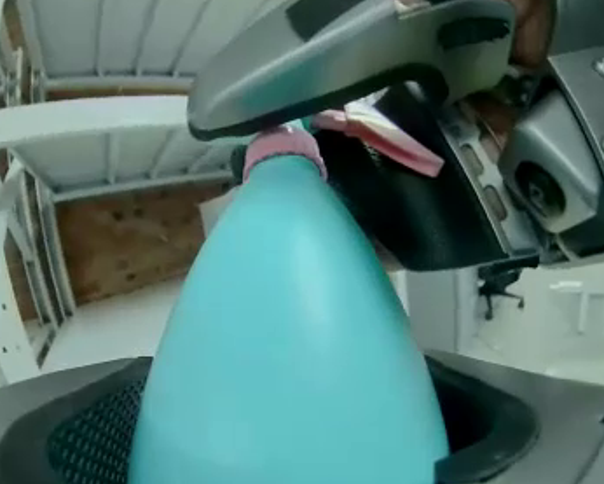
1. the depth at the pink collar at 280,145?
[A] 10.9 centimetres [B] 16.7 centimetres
A
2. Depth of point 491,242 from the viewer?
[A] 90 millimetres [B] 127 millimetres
A
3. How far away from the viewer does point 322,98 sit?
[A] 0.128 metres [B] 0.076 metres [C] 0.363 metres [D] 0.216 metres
B
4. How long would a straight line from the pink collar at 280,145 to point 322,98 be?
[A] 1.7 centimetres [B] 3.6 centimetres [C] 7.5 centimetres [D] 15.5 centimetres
B
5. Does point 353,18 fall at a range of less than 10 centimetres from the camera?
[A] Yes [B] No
A
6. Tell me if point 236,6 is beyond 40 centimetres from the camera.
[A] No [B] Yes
B
